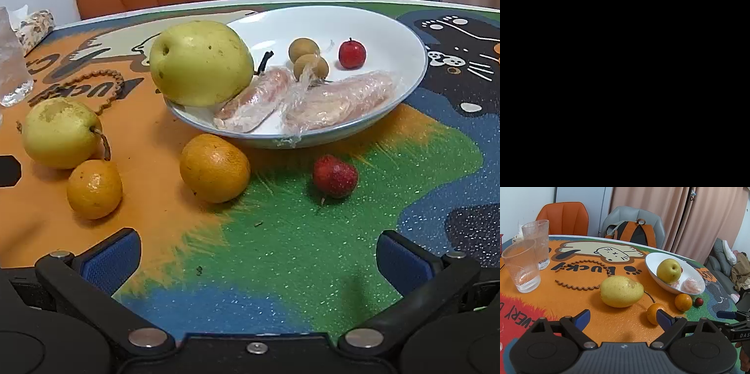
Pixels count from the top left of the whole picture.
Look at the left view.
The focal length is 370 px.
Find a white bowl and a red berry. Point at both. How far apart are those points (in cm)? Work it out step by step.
White bowl: at (394, 35), depth ≈ 29.2 cm
Red berry: at (335, 175), depth ≈ 20.2 cm
Gap across the image ≈ 13.3 cm
Depth gap = 29.2 − 20.2 = 9.0 cm
Total distance = √(gap across the image² + depth gap²) = √(13.3² + 9.0²) = 16.1 cm
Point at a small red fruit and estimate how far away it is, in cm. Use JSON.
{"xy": [353, 54], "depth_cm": 30.2}
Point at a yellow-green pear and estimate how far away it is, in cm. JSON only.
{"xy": [200, 69], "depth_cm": 23.5}
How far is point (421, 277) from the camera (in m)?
0.094
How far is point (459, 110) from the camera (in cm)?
25.5
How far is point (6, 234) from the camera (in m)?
0.241
